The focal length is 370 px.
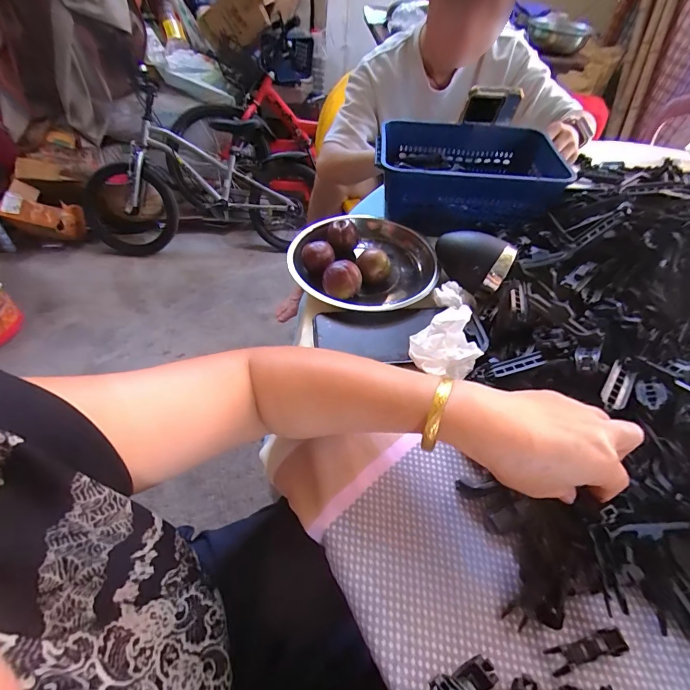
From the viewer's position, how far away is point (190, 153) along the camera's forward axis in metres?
1.582

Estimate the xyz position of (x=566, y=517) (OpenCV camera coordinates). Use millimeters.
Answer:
(169, 131, 282)

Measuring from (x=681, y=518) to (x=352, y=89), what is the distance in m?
1.040

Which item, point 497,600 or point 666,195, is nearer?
point 497,600

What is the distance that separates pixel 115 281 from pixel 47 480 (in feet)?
4.994

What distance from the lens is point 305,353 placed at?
1.056 ft

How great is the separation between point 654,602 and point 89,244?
1856 millimetres

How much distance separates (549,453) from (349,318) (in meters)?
0.247

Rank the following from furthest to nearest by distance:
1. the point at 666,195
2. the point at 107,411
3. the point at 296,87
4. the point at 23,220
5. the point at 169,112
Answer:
the point at 296,87 > the point at 169,112 > the point at 23,220 > the point at 666,195 > the point at 107,411

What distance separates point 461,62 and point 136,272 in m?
1.369

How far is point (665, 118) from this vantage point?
3.515 feet

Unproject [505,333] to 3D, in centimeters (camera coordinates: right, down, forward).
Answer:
(17.0, -1.2, 39.3)

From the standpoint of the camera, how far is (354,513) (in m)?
0.294

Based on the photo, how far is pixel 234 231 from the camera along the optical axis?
186.6 centimetres

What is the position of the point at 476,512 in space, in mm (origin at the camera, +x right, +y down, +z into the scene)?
(107, 136, 300)

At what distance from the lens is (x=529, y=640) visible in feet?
0.822

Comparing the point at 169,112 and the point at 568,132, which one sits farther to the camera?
the point at 169,112

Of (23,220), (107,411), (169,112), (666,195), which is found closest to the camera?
(107,411)

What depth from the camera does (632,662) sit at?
0.245 metres

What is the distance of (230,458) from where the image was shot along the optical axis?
43.24 inches

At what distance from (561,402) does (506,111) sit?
519 mm

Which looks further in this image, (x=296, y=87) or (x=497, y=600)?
(x=296, y=87)

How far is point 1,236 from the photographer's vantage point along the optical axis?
139.7 centimetres
